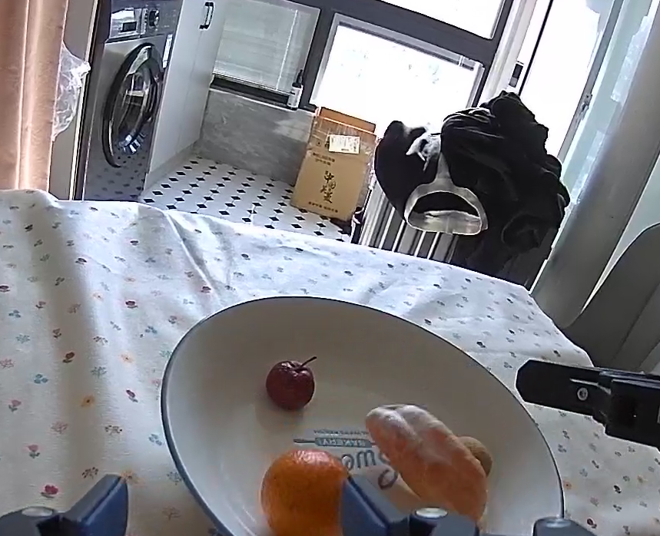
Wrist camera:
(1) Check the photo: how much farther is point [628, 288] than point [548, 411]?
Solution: 0.807 m
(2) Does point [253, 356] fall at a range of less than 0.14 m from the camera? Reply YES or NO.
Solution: NO
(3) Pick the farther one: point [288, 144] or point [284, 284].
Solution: Point [288, 144]
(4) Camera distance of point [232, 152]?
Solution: 2.890 m
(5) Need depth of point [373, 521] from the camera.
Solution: 0.108 m
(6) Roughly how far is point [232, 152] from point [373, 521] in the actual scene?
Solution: 2.901 m
